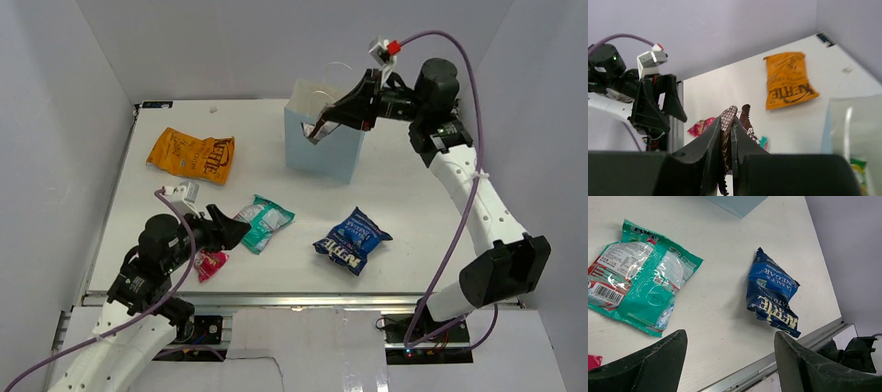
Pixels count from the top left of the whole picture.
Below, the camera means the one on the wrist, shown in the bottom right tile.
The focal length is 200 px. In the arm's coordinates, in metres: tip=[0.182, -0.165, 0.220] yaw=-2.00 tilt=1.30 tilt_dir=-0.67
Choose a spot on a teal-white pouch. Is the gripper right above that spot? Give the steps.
Teal-white pouch: at (634, 276)
Spot straight below the gripper: (643, 356)
Gap right in the picture ≈ -0.038 m
Gap up in the picture ≈ 0.106 m
Picture right, in the arm's axes = (cos(yaw), sin(yaw)) = (cos(-2.00), sin(-2.00)) = (-0.416, -0.909)
Picture up, in the arm's axes = (-sin(yaw), cos(yaw)) = (0.909, -0.416)
Move = gap right * picture right + gap up * picture up = -0.038 * (-0.416, -0.909) + 0.106 * (0.909, -0.416) = (0.112, -0.010) m
Target = tip + move = (0.182, -0.165) + (0.112, -0.010) = (0.294, -0.175) m
Distance to move = sqrt(0.112^2 + (-0.010)^2) = 0.112 m
Lined up (within 0.02 m)? 0.112 >= 0.02, so no
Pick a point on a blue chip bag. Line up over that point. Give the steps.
Blue chip bag: at (772, 293)
Spot straight below the gripper: (643, 356)
Gap right in the picture ≈ 0.231 m
Gap up in the picture ≈ 0.147 m
Picture right, in the arm's axes = (cos(yaw), sin(yaw)) = (cos(-2.00), sin(-2.00)) = (-0.416, -0.909)
Picture up, in the arm's axes = (-sin(yaw), cos(yaw)) = (0.909, -0.416)
Move = gap right * picture right + gap up * picture up = 0.231 * (-0.416, -0.909) + 0.147 * (0.909, -0.416) = (0.038, -0.271) m
Target = tip + move = (0.182, -0.165) + (0.038, -0.271) = (0.220, -0.436) m
Distance to move = sqrt(0.038^2 + (-0.271)^2) = 0.274 m
Already lined up (within 0.02 m)? 0.274 >= 0.02, so no
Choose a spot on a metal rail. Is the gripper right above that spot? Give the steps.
Metal rail: at (730, 385)
Spot straight below the gripper: (643, 356)
Gap right in the picture ≈ 0.165 m
Gap up in the picture ≈ -0.042 m
Picture right, in the arm's axes = (cos(yaw), sin(yaw)) = (cos(-2.00), sin(-2.00)) = (-0.416, -0.909)
Picture up, in the arm's axes = (-sin(yaw), cos(yaw)) = (0.909, -0.416)
Move = gap right * picture right + gap up * picture up = 0.165 * (-0.416, -0.909) + (-0.042) * (0.909, -0.416) = (-0.107, -0.133) m
Target = tip + move = (0.182, -0.165) + (-0.107, -0.133) = (0.075, -0.298) m
Distance to move = sqrt((-0.107)^2 + (-0.133)^2) = 0.171 m
Lined up (within 0.02 m)? 0.171 >= 0.02, so no
